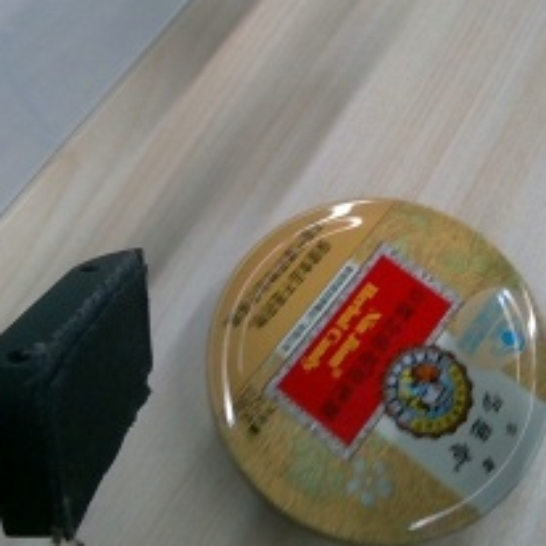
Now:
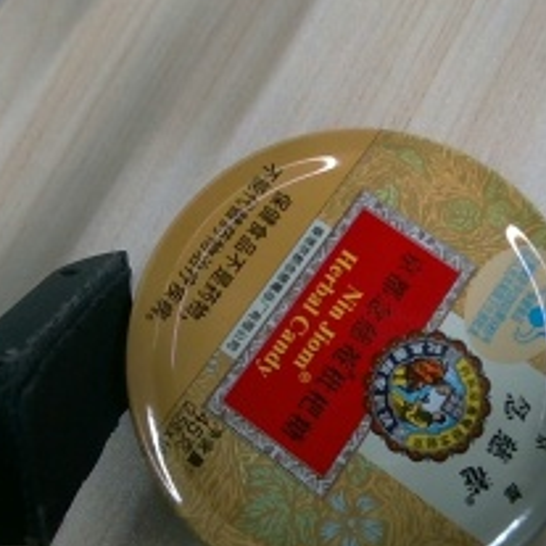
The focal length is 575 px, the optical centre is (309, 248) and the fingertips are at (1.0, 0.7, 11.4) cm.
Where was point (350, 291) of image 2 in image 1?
[372, 313]
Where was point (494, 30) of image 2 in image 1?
[483, 132]
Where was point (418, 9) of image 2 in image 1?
[425, 114]
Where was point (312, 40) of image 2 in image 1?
[344, 134]
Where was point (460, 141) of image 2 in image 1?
[456, 213]
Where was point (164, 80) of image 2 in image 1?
[230, 158]
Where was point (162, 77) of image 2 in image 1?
[228, 156]
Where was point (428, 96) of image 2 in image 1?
[432, 178]
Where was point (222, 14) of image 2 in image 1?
[276, 112]
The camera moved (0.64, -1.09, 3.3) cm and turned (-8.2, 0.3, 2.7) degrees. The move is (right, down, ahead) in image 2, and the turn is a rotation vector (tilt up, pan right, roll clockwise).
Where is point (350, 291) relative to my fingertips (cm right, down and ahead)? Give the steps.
In image 1: (372, 313)
Lens distortion: small
With the camera's turn undone = (372, 313) rotated by (8.2, -0.3, -2.7) degrees = (370, 227)
Shift in y = 227 − 291 = -64 px
Pixels from centre = 227 − 248 = -21 px
Depth = (focal length × move down − pixels from centre × move ahead) / shift = (575 × (-1.09) − (-21) × 3.3) / (-64) = (-626.75 − (-69.3)) / (-64) = -557.45 / (-64) = 8.7 cm
Right of the camera = (x − centre x) × depth / focal length = (350 − 309) × 8.7 / 575 = 0.6 cm
Down from the camera = (y − centre y) × depth / focal length = (291 − 248) × 8.7 / 575 = 0.7 cm
Offset = (right, down, depth) − fingertips = (0.6, 0.7, 8.7) − (1.0, 0.7, 11.4) = (-0.4, 0.0, -2.7) cm
Between the fingers? yes
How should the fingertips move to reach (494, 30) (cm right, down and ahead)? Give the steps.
In image 1: (483, 132)
Lens distortion: small
With the camera's turn undone = (483, 132) rotated by (8.2, -0.3, -2.7) degrees = (479, 35)
Shift in x = 479 − 494 = -15 px
Pixels from centre = 479 − 309 = 170 px
Depth = (focal length × move right − pixels from centre × move ahead) / shift = (575 × 0.64 − 170 × 3.3) / (-15) = (368 − 561) / (-15) = -193 / (-15) = 12.9 cm
Right of the camera = (x − centre x) × depth / focal length = (494 − 309) × 12.9 / 575 = 4.2 cm
Down from the camera = (y − centre y) × depth / focal length = (30 − 248) × 12.9 / 575 = -4.9 cm
Offset = (right, down, depth) − fingertips = (4.2, -4.9, 12.9) − (1.0, 0.7, 11.4) = (3.2, -5.6, 1.5) cm
Between the fingers? no
